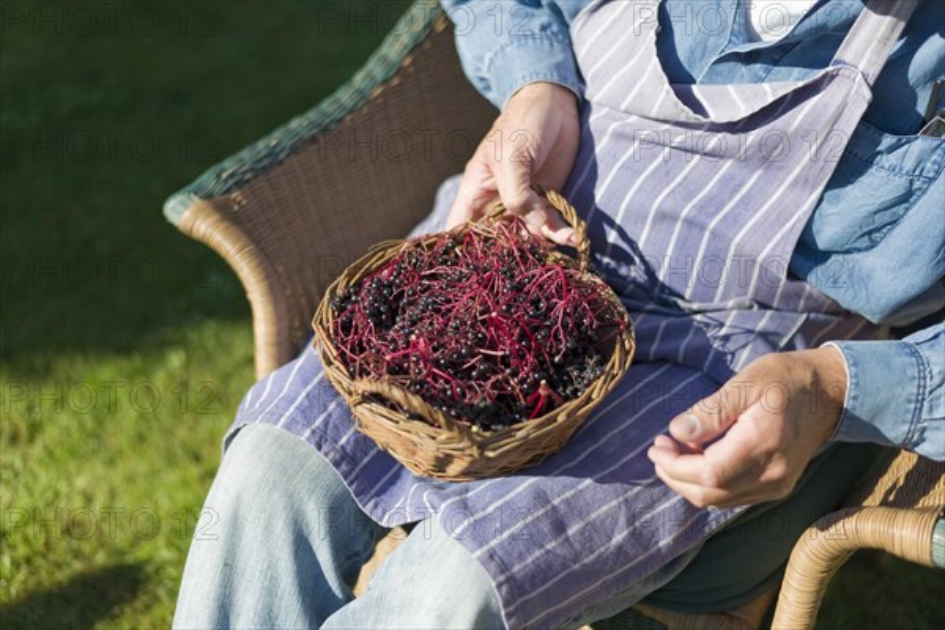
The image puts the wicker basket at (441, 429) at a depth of 1.4 metres.
